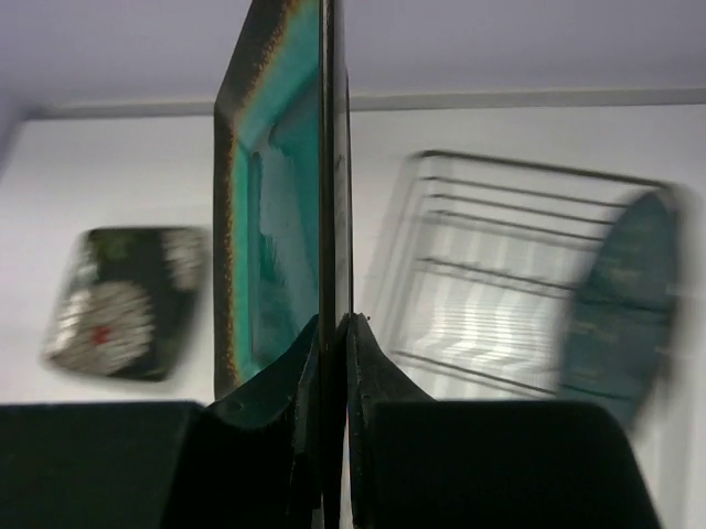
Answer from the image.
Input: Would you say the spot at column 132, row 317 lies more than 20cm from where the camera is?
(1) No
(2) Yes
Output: 2
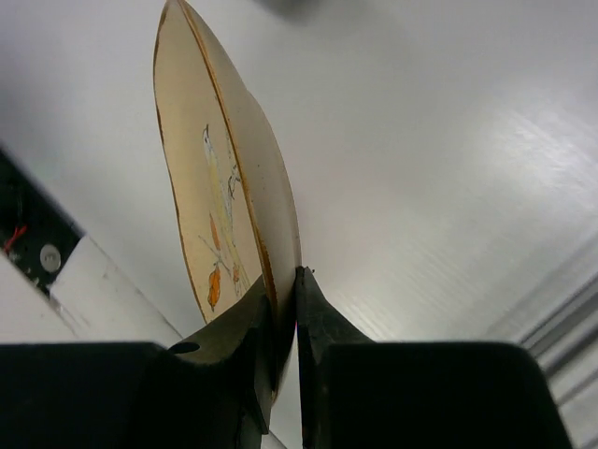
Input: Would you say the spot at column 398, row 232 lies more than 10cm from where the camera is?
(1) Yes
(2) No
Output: 1
